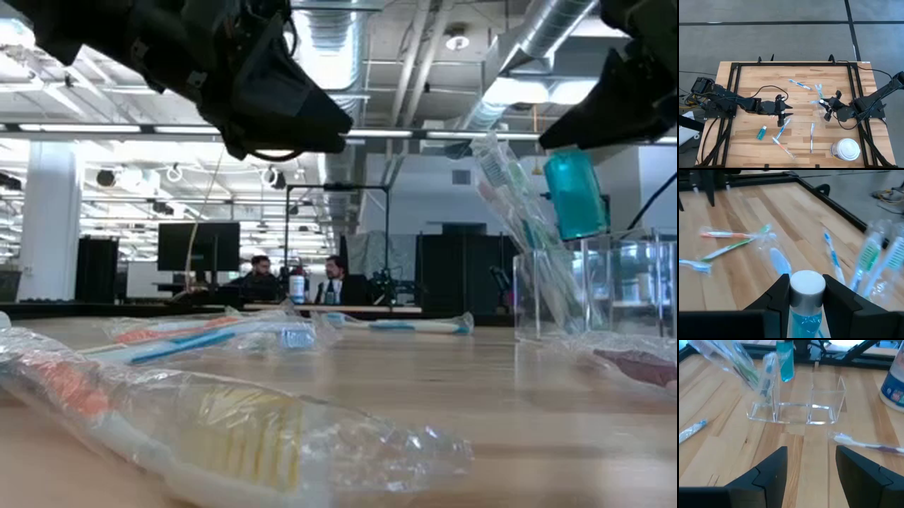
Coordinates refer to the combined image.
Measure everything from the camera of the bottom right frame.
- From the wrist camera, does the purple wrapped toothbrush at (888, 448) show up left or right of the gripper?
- Right.
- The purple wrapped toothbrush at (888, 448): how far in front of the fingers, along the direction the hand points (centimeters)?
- About 15.4 centimeters.
